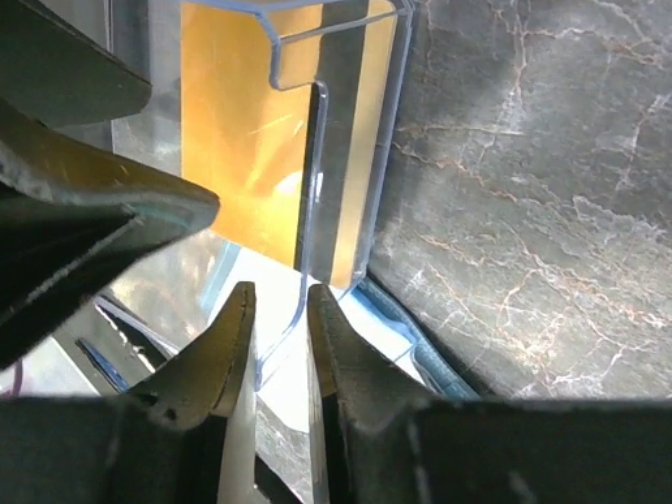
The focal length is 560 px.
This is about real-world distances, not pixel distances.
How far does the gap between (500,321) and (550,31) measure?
8.4 centimetres

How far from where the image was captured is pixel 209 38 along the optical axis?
6.49 inches

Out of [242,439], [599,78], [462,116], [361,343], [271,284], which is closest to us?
[242,439]

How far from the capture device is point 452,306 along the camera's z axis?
0.183m

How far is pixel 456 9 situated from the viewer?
137mm

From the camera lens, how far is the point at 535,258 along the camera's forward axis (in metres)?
0.157

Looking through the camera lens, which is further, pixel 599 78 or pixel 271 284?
pixel 271 284

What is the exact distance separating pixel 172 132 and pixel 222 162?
0.063m

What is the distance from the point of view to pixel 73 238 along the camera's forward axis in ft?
0.399

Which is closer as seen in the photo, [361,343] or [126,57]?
[361,343]

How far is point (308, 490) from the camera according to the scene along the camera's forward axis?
0.307 meters

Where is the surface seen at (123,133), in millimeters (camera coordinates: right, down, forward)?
(-101, -56, 256)

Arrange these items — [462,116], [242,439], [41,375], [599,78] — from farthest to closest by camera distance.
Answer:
1. [41,375]
2. [462,116]
3. [599,78]
4. [242,439]

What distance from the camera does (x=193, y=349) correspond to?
9.7 cm

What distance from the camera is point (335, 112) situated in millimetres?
151

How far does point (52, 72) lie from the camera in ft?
0.483

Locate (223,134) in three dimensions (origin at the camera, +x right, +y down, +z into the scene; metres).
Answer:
(-0.036, -0.037, 0.176)

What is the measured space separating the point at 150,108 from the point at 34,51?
3.78 inches

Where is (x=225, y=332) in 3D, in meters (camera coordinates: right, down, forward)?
(-0.021, 0.015, 0.104)

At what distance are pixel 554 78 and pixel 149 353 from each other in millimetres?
311

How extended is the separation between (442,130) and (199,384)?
0.104m

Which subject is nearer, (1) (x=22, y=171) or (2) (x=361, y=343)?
(1) (x=22, y=171)

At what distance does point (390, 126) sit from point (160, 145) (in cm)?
12.2
